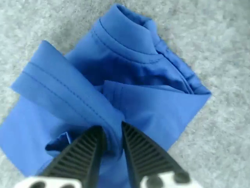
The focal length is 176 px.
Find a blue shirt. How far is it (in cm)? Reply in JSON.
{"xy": [156, 105], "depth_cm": 14.6}
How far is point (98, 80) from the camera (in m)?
0.16
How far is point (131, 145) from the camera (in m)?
0.10
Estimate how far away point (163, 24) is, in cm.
16.4
